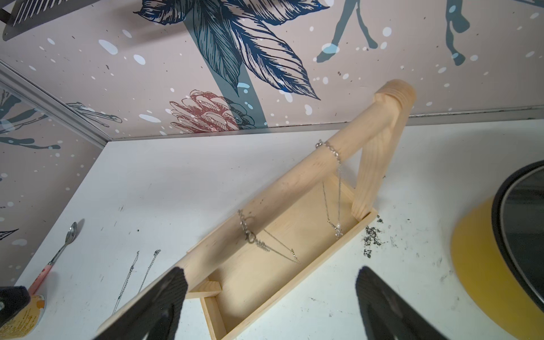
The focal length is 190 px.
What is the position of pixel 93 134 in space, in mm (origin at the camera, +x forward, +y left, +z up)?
(672, 626, 109)

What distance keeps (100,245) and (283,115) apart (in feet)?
1.769

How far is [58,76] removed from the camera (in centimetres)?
49.8

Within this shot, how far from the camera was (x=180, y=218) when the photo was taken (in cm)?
43.7

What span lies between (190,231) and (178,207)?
2.83 inches

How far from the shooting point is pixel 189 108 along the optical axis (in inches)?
20.55

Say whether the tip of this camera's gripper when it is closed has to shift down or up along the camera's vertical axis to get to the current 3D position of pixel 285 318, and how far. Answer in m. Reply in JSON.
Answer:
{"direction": "down", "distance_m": 0.165}

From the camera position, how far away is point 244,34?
1.134 feet

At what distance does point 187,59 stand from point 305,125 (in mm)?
298

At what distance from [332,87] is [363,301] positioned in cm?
38.9

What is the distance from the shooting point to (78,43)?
413mm

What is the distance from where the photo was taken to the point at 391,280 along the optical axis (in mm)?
280

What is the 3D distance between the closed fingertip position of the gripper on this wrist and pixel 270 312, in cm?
26.5

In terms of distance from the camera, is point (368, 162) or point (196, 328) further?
point (196, 328)

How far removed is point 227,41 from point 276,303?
0.439 m

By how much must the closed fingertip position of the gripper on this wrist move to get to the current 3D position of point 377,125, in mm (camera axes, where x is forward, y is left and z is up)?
(37, -73, 78)

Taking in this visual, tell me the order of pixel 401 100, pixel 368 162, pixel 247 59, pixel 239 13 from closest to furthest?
1. pixel 401 100
2. pixel 368 162
3. pixel 239 13
4. pixel 247 59

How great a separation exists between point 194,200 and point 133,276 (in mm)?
184

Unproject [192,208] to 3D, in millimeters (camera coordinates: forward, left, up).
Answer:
(439, 179, -87)

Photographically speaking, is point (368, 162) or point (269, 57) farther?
point (269, 57)

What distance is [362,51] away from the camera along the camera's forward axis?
0.335 metres

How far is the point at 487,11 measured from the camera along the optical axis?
0.262 metres

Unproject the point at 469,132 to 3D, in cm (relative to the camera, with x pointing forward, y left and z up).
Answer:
(34.6, -36.2, 6.0)

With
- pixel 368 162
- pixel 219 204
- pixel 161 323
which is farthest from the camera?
pixel 219 204

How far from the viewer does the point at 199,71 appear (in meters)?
0.423

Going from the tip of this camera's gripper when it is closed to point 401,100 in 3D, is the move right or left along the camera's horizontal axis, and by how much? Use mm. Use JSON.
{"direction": "right", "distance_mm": 87}

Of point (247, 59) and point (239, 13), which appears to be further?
point (247, 59)
